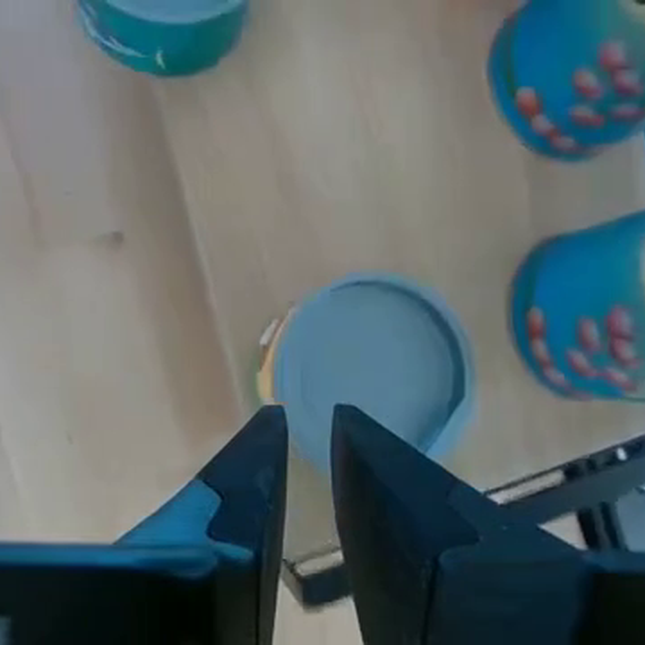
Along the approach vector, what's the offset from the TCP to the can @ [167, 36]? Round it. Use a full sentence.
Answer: The forward offset of the can @ [167, 36] from the gripper's fingertips along the gripper's axis is 0.11 m.
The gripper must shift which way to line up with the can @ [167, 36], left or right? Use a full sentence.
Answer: To reach the can @ [167, 36], the hand has to go left.
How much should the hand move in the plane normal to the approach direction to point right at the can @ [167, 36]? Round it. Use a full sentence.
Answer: The sideways and vertical offset from the gripper's axis to the can @ [167, 36] is 0.04 m left and 0.08 m up.
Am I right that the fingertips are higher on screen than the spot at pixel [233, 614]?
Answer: Yes.
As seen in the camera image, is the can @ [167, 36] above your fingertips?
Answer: Yes.
